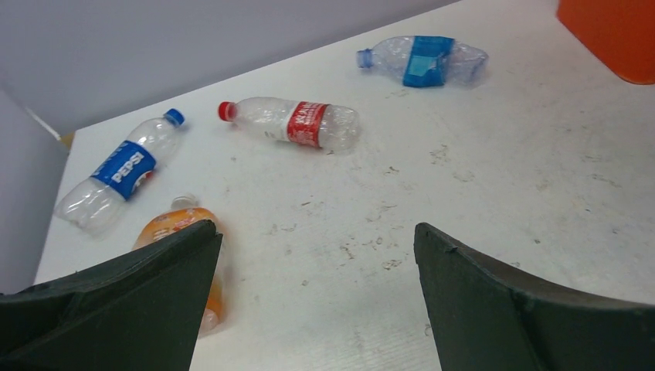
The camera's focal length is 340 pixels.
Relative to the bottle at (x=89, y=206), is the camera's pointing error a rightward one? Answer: yes
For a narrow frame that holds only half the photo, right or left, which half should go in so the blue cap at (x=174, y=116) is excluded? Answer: right
